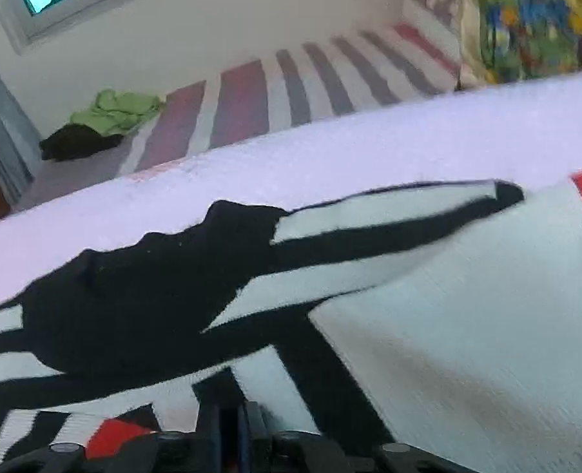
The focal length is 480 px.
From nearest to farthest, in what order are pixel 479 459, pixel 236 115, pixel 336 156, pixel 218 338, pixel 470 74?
pixel 479 459 → pixel 218 338 → pixel 336 156 → pixel 470 74 → pixel 236 115

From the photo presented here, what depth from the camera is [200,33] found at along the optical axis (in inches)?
63.53

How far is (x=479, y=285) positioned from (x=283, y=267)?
0.310 ft

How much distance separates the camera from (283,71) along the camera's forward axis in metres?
1.436

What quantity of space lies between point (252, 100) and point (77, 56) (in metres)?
0.810

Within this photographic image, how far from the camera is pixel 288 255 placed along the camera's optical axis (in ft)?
0.759

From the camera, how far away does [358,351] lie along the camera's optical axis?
161 mm

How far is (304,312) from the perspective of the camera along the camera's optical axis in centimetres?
19.9

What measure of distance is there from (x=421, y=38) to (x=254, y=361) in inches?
56.76

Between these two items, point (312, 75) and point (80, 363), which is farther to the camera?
point (312, 75)

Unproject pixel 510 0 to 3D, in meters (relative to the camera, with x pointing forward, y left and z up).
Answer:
(0.987, -0.538, 0.577)

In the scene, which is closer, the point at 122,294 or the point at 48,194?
the point at 122,294

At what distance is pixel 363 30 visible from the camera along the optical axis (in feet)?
5.339

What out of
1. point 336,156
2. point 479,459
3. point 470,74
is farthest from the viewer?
point 470,74

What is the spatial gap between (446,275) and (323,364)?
5.6 cm

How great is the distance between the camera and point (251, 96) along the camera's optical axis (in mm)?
1326

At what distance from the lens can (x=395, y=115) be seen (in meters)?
0.349

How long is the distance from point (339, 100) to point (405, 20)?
63.0 centimetres

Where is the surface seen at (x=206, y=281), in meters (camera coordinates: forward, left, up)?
(0.233, 0.041, -0.022)

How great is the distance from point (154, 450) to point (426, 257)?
0.150 m

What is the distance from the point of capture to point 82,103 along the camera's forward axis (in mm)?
1684

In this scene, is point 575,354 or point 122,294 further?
point 122,294

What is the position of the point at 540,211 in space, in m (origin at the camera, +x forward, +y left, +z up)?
(0.182, -0.103, 0.013)
